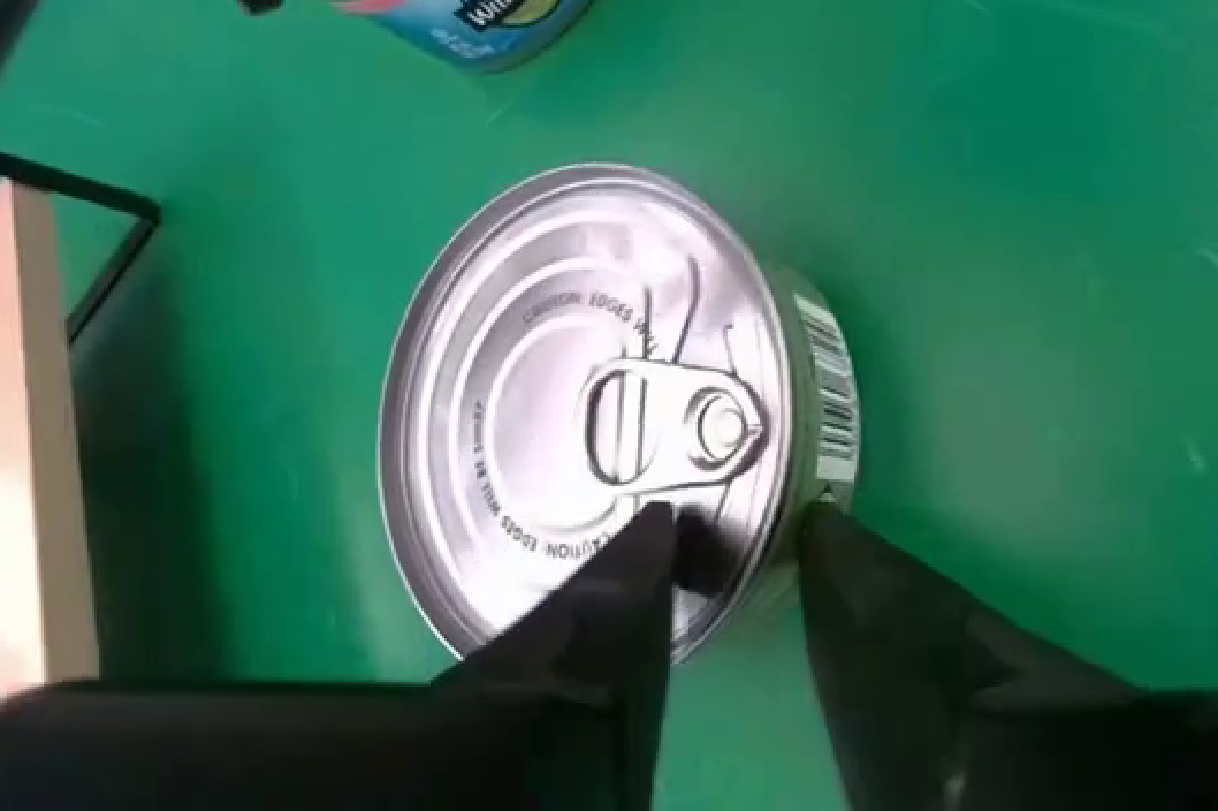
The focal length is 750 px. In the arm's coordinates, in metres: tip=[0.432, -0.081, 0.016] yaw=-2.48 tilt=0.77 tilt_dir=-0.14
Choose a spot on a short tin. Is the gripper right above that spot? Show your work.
Short tin: pixel (604, 420)
Spot straight below the gripper: (744, 533)
Error right in the picture ≈ -0.018 m
Error up in the picture ≈ 0.017 m
Picture right, in the arm's axes = (cos(yaw), sin(yaw)) = (cos(-2.48), sin(-2.48)) = (-0.789, -0.614)
Picture up, in the arm's axes = (-sin(yaw), cos(yaw)) = (0.614, -0.789)
Move = error right × picture right + error up × picture up = -0.018 × (-0.789, -0.614) + 0.017 × (0.614, -0.789) = (0.025, -0.002) m
New position = tip + move = (0.432, -0.081) + (0.025, -0.002) = (0.457, -0.083) m
Distance to move = √(0.025² + (-0.002)²) = 0.025 m
Lined up (within 0.02 m)? 0.025 ≥ 0.02, so no
